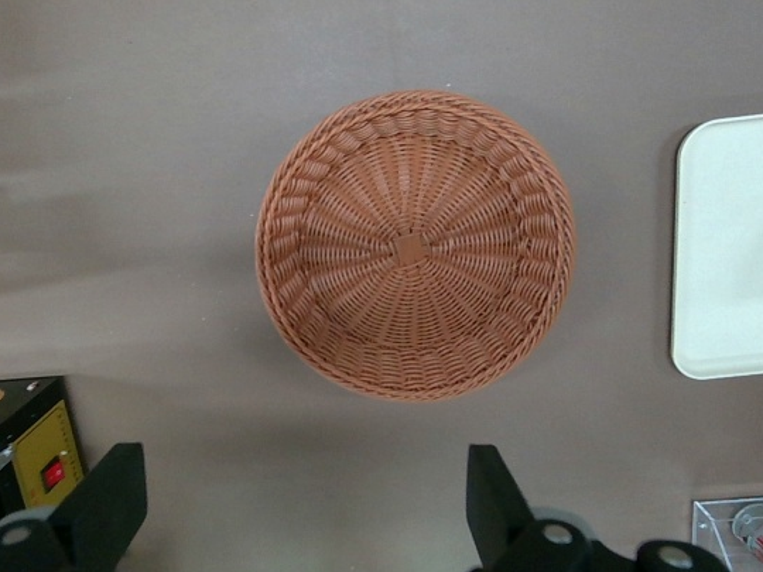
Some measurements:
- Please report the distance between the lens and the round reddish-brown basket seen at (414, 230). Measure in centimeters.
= 53.7
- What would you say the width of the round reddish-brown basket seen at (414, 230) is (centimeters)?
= 28.6
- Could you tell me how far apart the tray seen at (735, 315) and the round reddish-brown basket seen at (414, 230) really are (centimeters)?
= 34.5
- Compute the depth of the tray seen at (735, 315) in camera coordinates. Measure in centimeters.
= 56.1
